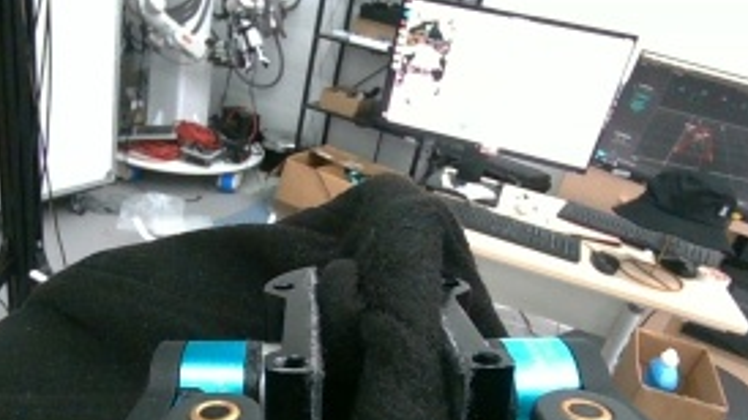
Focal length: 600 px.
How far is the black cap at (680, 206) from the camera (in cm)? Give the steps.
True size ≈ 15.7 cm
Edges: (672, 233), (691, 173)
Size in the image = √((691 - 672)² + (233 - 173)²) = 63 px
Depth = focal length × true size / size in the image = 600 × 15.7 / 63 = 149.5 cm
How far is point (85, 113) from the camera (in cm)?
260.3
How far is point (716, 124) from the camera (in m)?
1.55
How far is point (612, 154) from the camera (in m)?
1.69
